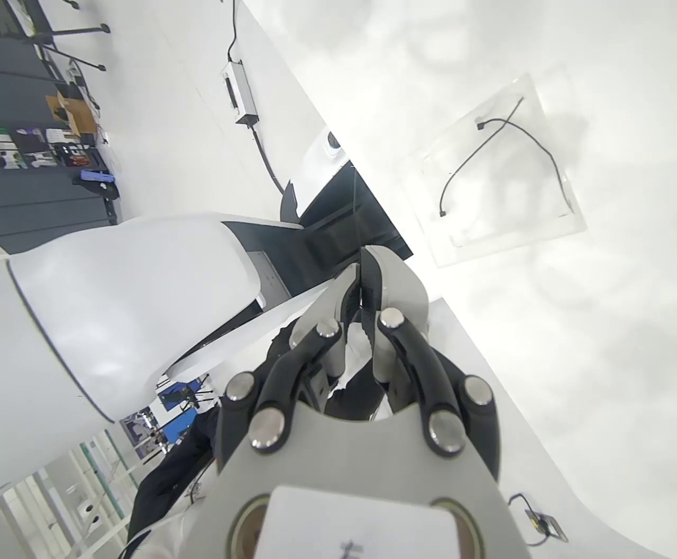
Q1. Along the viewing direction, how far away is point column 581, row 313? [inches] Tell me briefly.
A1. About 7.1 in from the camera.

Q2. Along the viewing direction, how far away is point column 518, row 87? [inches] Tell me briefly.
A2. About 6.3 in from the camera.

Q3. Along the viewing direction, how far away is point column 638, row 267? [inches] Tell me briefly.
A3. About 6.1 in from the camera.

